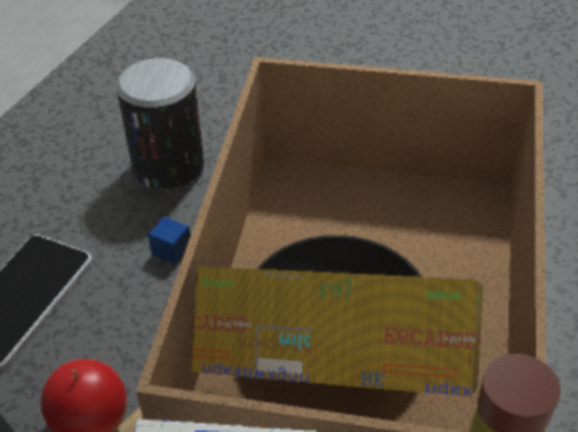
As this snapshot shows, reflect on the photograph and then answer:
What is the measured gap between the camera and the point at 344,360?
1.947 feet

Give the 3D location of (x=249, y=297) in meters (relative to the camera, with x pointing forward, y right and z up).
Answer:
(0.617, -0.028, -0.058)

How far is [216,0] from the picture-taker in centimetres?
113.0

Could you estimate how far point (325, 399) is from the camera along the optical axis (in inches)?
27.31

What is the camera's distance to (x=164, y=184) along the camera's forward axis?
86.8cm

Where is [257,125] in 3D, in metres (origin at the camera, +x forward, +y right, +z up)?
(0.850, -0.030, 0.086)

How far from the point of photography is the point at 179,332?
63.4 cm

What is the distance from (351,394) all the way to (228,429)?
245mm

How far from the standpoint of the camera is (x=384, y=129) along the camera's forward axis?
0.853m

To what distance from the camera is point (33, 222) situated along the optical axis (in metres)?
0.848

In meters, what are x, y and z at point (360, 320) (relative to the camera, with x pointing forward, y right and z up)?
(0.594, 0.048, -0.071)

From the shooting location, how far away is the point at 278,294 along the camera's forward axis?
0.611 metres

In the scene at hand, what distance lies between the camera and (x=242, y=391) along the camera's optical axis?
700 millimetres
